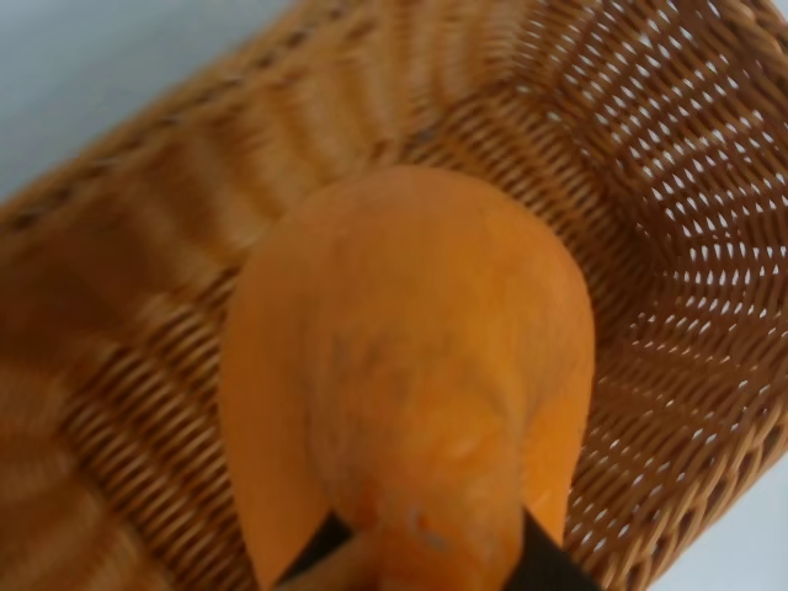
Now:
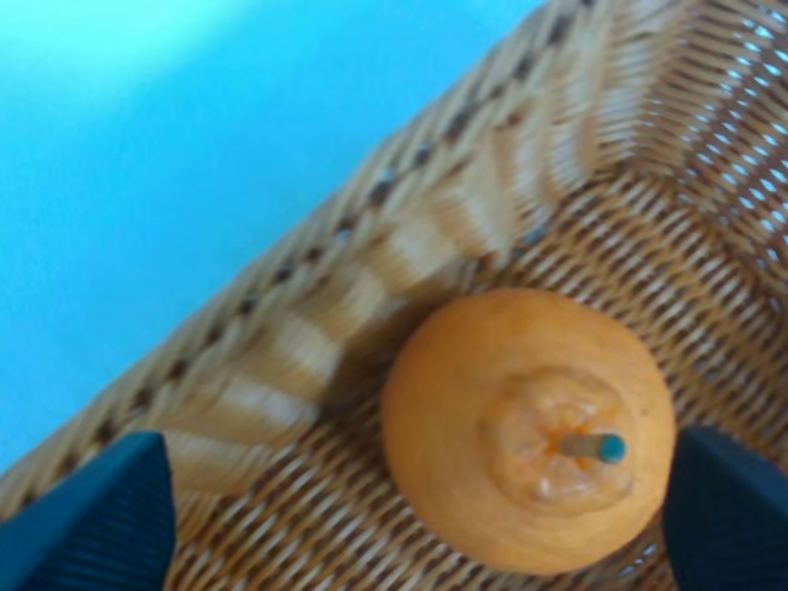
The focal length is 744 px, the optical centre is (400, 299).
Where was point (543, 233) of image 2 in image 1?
[431, 135]
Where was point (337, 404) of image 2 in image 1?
[237, 269]
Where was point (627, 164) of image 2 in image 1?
[506, 82]
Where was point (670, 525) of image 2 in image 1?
on the gripper
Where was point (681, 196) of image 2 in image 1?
[549, 113]
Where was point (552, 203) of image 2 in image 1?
[440, 108]
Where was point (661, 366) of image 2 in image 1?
hidden
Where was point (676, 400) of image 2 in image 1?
hidden
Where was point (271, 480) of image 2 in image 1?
[170, 334]
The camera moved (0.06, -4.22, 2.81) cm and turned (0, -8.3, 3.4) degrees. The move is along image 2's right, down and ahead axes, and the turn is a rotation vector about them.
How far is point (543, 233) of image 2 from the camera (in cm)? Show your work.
Same point in image 1: (431, 135)
Lens distortion: small
With the camera's turn undone = (431, 135) rotated by (0, 8.3, -3.4) degrees = (530, 128)
Shift in y = 128 - 233 = -105 px
Pixels from centre = 128 - 299 = -171 px
Depth = (focal length × move down - pixels from centre × move ahead) / shift = (744 × (-4.22) - (-171) × 2.81) / (-105) = (-3139.68 - (-480.51)) / (-105) = -2659.17 / (-105) = 25.3 cm
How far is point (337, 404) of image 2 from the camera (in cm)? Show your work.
Same point in image 1: (237, 269)
Lens distortion: small
With the camera's turn undone = (237, 269) rotated by (0, 8.3, -3.4) degrees = (346, 276)
Shift in y = 276 - 404 = -128 px
Pixels from centre = 276 - 299 = -23 px
Depth = (focal length × move down - pixels from centre × move ahead) / shift = (744 × (-4.22) - (-23) × 2.81) / (-128) = (-3139.68 - (-64.63)) / (-128) = -3075.05 / (-128) = 24.0 cm
